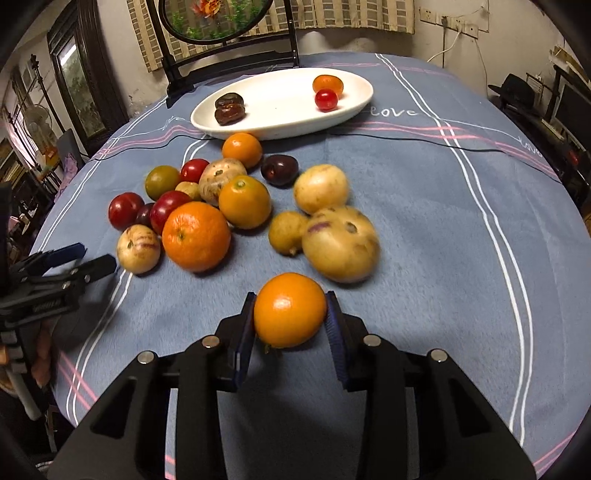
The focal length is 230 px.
The blue cloth at (x=425, y=229) never gets reached by a sideways scan starting at the image centre if the scan goes which way, left or right?
left
Setting something down next to the small orange fruit at (x=290, y=309) but not between the large orange at (x=197, y=236) and the small orange fruit at (x=290, y=309), which side of the small orange fruit at (x=290, y=309) should it go, right or left?
right
Compared with panning right, does panning the camera left carry more or less chance of the large orange at (x=197, y=236) blocking the middle of the view?
more
